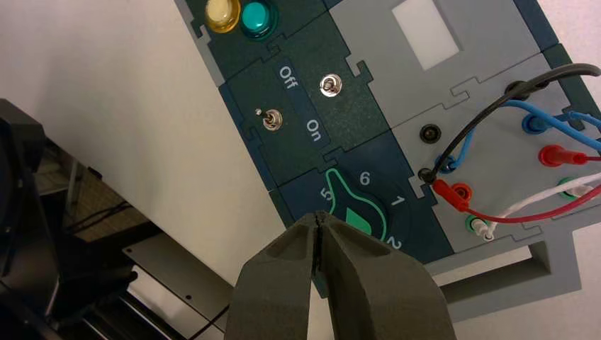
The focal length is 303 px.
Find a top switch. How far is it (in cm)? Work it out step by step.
Pixel: (330, 85)
Edges: (331, 74), (331, 97)
Span in the image = 97 - 74 = 23 px
True span ~ 1.7 cm
Distance = focal length * true span / span in the image = 303 * 1.7 / 23 = 22.4 cm
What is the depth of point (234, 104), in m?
0.254
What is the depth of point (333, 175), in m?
0.214
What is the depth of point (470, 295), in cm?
21.3
